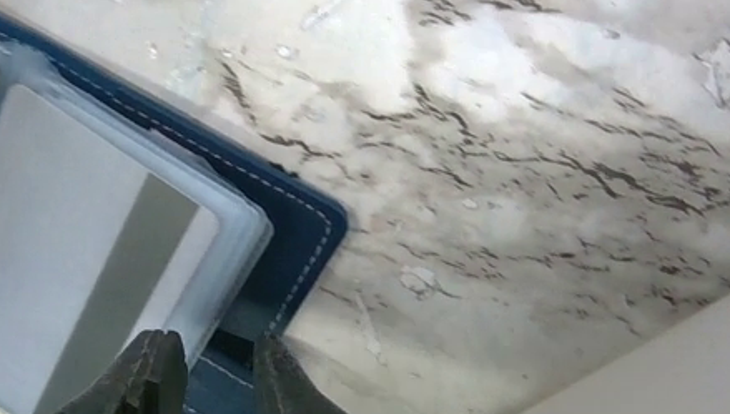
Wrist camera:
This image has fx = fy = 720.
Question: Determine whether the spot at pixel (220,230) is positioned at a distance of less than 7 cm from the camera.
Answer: no

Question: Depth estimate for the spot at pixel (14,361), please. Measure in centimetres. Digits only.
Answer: 17.3

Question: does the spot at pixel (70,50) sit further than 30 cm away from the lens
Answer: no

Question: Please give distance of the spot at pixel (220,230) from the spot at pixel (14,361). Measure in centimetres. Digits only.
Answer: 7.4

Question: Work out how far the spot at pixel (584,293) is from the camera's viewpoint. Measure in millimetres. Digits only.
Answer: 160

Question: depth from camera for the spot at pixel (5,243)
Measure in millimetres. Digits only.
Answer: 161

